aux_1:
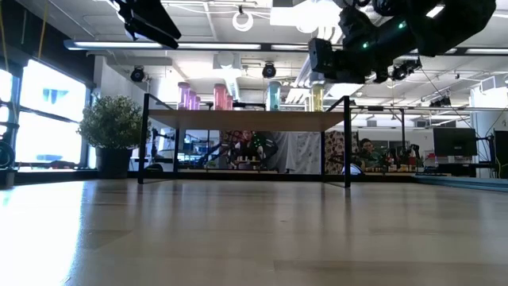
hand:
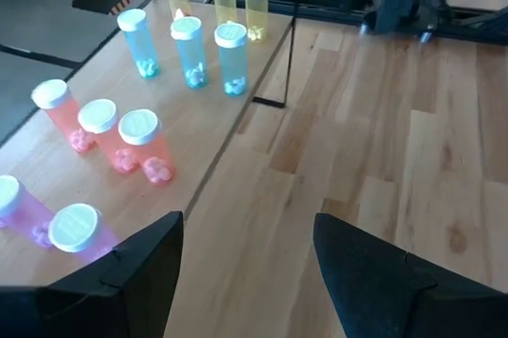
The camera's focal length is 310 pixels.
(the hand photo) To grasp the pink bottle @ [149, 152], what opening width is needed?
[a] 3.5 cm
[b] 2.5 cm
[b] 2.5 cm
